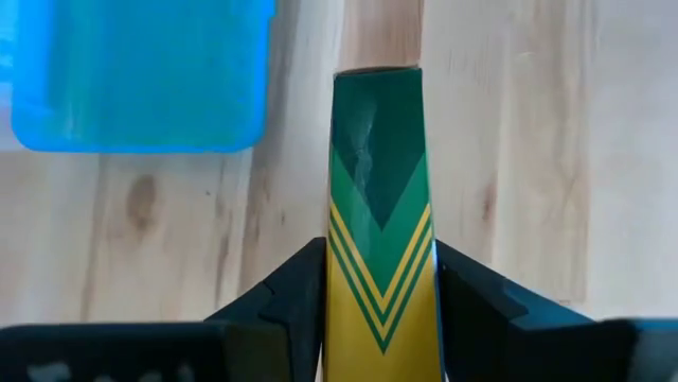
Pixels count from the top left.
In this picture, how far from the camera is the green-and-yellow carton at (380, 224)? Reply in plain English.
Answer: The green-and-yellow carton at (380, 224) lies at roughly 8.2cm from the camera.
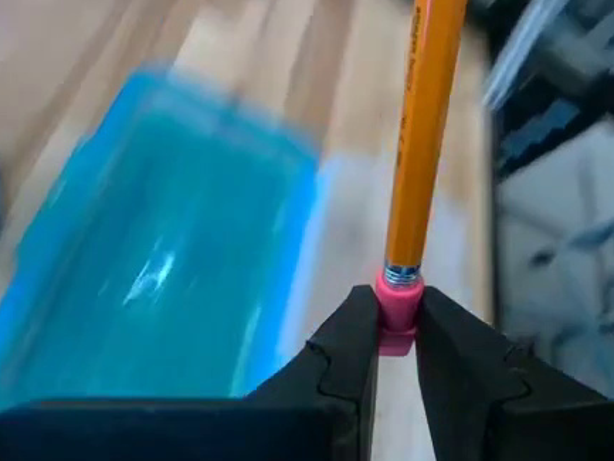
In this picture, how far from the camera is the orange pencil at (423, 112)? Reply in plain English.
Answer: The orange pencil at (423, 112) lies at roughly 7.8cm from the camera.
